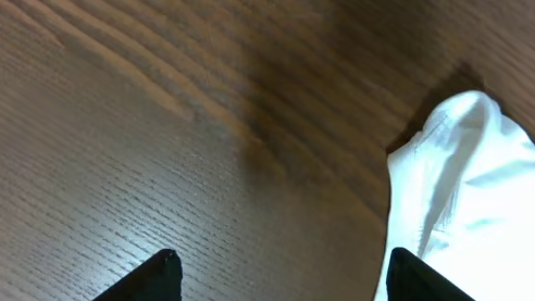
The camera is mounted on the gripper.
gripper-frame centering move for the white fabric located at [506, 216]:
Right: 13.7 cm, then down: 6.0 cm.
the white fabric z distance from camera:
20.9 cm.
